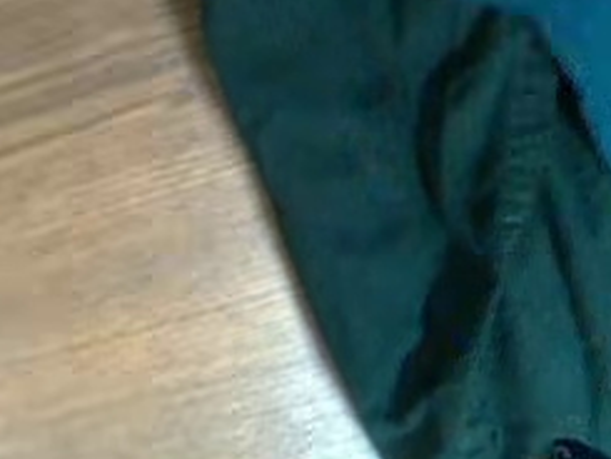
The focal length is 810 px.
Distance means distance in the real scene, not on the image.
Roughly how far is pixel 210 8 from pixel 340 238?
8.1 cm

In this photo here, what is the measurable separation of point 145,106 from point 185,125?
0.046 ft

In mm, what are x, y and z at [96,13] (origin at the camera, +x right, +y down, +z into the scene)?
(-63, -65, 234)

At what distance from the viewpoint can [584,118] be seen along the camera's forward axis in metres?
0.259

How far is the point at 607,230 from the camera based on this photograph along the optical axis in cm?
28.0

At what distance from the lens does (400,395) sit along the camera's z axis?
0.908 feet

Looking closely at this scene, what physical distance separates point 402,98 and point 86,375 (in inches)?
5.53

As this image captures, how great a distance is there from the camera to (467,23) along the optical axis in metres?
0.240

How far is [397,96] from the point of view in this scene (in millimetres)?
248

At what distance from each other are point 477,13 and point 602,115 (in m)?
0.048

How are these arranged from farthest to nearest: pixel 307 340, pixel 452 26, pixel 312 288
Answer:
pixel 307 340 > pixel 312 288 > pixel 452 26

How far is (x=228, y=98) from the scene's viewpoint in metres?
0.234

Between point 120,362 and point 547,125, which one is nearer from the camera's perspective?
point 547,125

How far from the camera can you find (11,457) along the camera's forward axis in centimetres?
28.3

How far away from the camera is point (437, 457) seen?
27.9 cm

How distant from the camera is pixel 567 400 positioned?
30.5 centimetres

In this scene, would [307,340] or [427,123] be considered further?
[307,340]

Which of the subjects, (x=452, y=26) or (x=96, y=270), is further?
(x=96, y=270)

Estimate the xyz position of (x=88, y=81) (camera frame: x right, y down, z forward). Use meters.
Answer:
(-0.067, -0.046, 0.240)

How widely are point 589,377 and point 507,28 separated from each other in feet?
0.432

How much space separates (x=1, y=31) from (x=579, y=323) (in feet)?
0.694

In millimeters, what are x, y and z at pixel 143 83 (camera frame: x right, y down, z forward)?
(-50, -45, 244)

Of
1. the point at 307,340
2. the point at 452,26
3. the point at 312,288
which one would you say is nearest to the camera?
the point at 452,26
